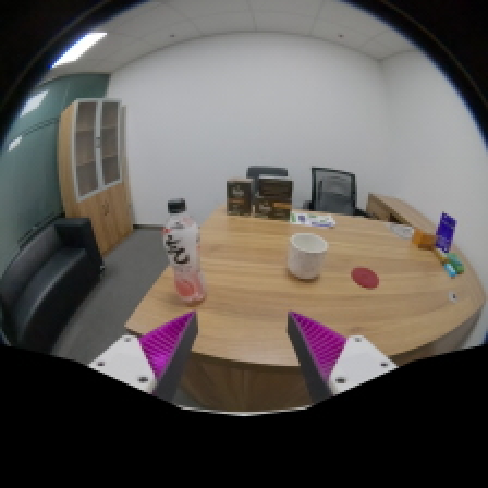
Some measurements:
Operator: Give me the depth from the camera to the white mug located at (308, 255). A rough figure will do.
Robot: 40 centimeters.
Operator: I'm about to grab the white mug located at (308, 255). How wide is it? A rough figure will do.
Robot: 8 centimeters.
